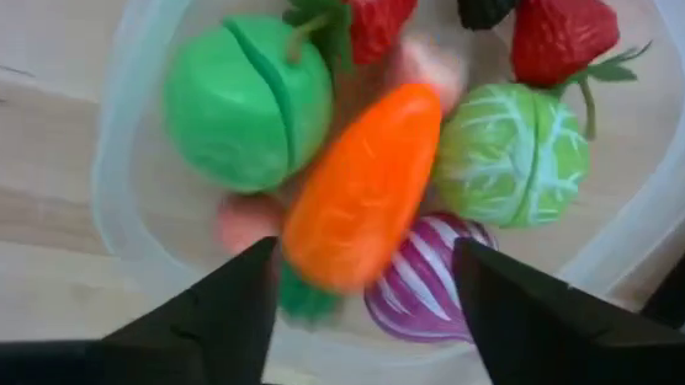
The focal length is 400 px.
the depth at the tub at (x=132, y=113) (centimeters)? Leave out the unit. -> 14.8
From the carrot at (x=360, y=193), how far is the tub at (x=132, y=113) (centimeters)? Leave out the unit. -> 9.4
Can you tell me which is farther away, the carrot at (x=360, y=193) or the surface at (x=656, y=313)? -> surface at (x=656, y=313)
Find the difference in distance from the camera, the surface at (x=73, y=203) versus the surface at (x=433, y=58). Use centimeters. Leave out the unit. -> 3.4
